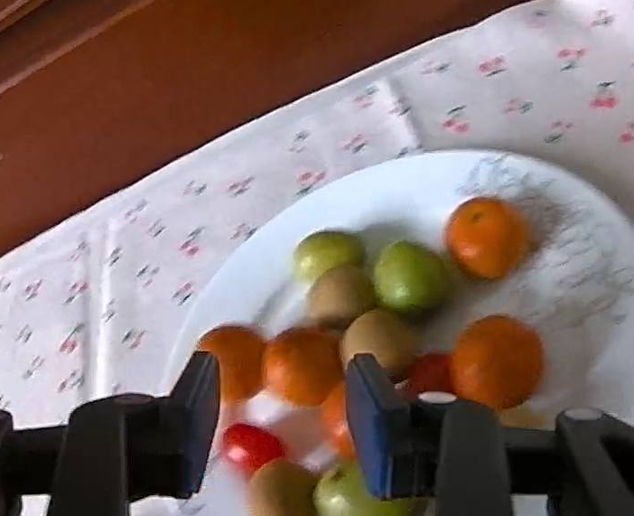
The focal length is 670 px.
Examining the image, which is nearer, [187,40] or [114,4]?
[114,4]

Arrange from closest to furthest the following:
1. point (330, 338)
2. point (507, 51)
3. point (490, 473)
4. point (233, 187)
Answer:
point (490, 473) < point (330, 338) < point (507, 51) < point (233, 187)

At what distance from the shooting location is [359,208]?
0.309 metres

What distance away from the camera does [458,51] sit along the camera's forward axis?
355 millimetres

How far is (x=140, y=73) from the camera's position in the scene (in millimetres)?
361

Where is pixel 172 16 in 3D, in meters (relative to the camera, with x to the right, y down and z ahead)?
(-0.077, -0.129, 0.338)

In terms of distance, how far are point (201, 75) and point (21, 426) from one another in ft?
0.728

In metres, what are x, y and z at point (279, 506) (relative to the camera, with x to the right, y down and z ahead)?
(-0.012, 0.085, 0.220)

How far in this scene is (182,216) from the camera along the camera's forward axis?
1.244 feet

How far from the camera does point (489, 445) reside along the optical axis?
8.4 centimetres

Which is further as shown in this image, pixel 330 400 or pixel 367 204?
pixel 367 204

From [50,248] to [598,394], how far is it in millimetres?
343

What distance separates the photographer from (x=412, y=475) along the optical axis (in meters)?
0.098

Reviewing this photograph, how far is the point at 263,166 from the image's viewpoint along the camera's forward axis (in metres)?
0.373

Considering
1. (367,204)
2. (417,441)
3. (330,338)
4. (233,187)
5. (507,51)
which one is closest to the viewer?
(417,441)

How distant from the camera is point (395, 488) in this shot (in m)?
0.099

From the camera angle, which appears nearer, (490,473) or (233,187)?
(490,473)

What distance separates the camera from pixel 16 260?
42.4cm

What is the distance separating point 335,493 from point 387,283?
0.277 ft

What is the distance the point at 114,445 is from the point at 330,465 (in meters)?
0.172

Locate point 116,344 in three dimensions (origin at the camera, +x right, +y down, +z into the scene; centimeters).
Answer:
(-10.4, 4.6, 34.0)

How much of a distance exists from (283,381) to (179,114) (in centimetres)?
20.2
